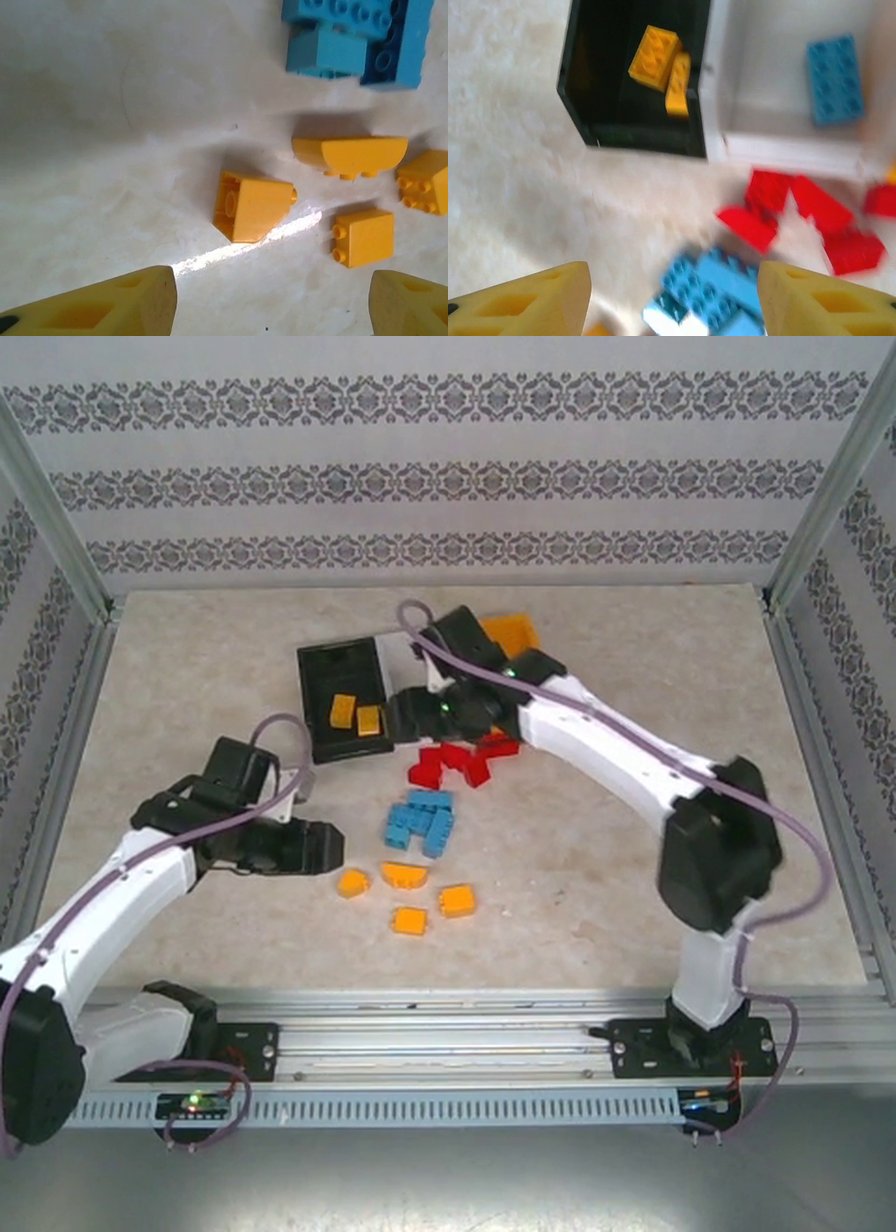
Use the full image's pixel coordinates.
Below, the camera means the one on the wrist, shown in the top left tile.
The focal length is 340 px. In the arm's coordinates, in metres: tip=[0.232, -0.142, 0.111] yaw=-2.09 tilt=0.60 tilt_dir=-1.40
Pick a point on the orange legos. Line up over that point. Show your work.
Orange legos: at (251, 208)
Where the gripper would land: (185, 210)
Gap right in the picture ≈ 0.024 m
Gap up in the picture ≈ 0.004 m
Picture right, in the arm's axes = (cos(yaw), sin(yaw)) = (cos(-2.09), sin(-2.09)) = (-0.496, -0.868)
Picture up, in the arm's axes = (-sin(yaw), cos(yaw)) = (0.868, -0.496)
Move = gap right × picture right + gap up × picture up = 0.024 × (-0.496, -0.868) + 0.004 × (0.868, -0.496) = (-0.008, -0.023) m
Goal = tip + move = (0.232, -0.142) + (-0.008, -0.023) = (0.224, -0.165) m
Length of the move = √((-0.008)² + (-0.023)²) = 0.024 m
Lined up before the move (within 0.02 m)? 0.024 ≥ 0.02, so no
